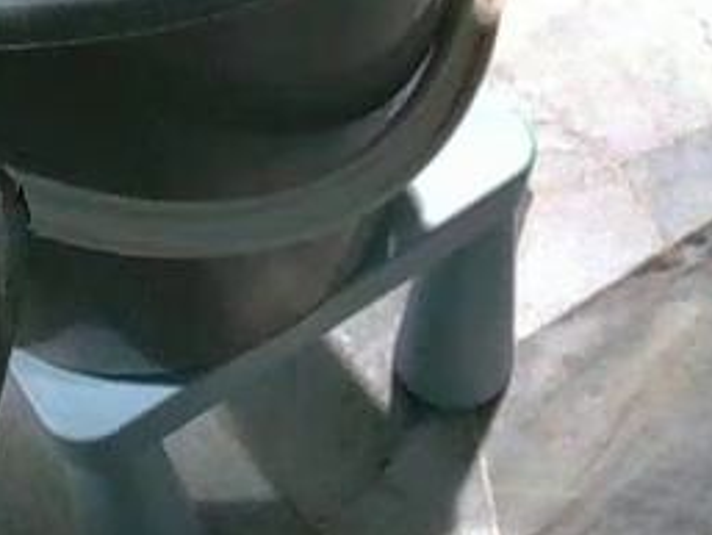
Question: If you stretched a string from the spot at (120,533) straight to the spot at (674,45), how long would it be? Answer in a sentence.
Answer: distance from the spot at (120,533) to the spot at (674,45) is roughly 58 centimetres

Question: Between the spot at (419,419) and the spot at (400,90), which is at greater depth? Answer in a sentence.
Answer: Depth comparison of the spot at (419,419) and the spot at (400,90): the farther is the spot at (419,419).

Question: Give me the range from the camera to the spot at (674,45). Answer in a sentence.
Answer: The distance between the camera and the spot at (674,45) comes out to 90 centimetres.

